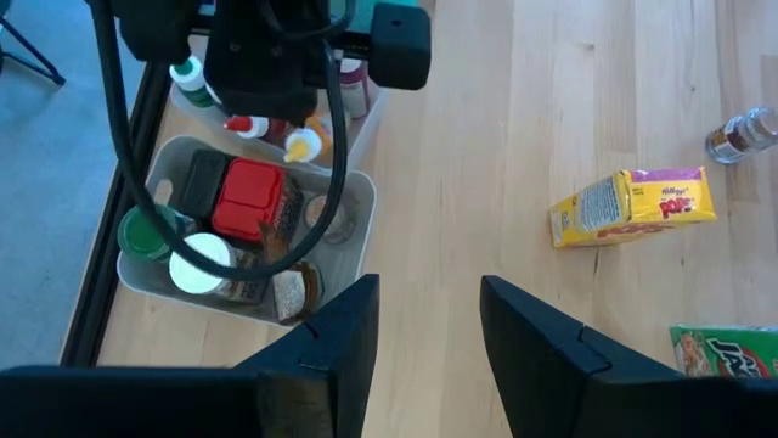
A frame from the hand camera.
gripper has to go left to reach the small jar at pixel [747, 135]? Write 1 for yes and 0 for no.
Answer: 0
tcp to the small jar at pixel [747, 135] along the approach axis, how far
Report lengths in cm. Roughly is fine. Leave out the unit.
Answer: 29
